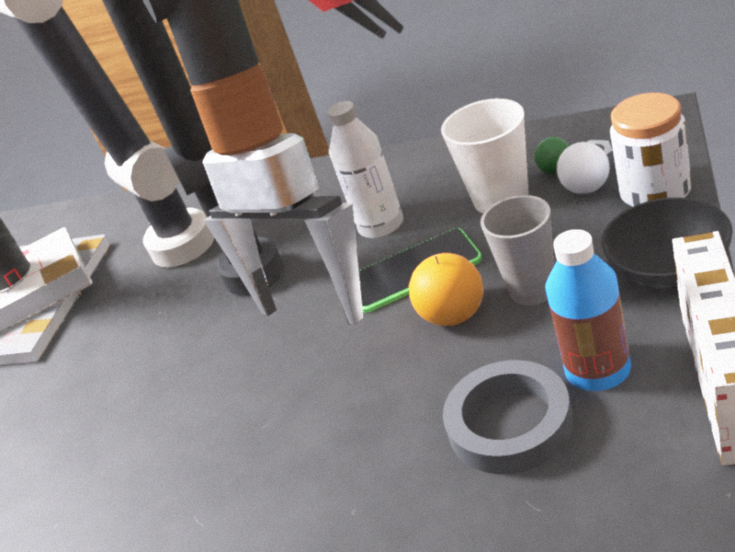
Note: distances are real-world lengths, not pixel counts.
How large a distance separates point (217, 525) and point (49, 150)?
9.966 feet

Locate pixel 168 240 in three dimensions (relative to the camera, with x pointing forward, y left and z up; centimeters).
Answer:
(115.5, 24.9, 4.4)

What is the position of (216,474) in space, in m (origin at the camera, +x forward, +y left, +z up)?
(0.866, 0.142, -0.186)

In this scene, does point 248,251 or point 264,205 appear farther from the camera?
point 248,251

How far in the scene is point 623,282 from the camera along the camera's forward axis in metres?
0.906

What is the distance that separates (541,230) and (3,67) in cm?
426.1

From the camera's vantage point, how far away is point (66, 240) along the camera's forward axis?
1206 mm

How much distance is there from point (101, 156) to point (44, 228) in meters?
2.108

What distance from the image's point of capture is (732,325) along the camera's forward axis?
0.701 meters

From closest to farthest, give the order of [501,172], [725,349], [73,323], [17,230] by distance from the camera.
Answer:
[725,349] → [501,172] → [73,323] → [17,230]

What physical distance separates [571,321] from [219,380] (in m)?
0.392

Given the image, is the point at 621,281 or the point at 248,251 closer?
the point at 248,251

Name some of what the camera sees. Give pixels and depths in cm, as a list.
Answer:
- cup [522, 251]: 86.9 cm
- phone [401, 266]: 101.8 cm

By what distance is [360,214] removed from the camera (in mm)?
1074

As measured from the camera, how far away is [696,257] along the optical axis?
2.528ft

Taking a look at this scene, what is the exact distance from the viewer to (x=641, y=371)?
2.663 feet

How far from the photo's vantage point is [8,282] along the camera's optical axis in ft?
3.746

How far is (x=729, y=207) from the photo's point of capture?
2137 mm
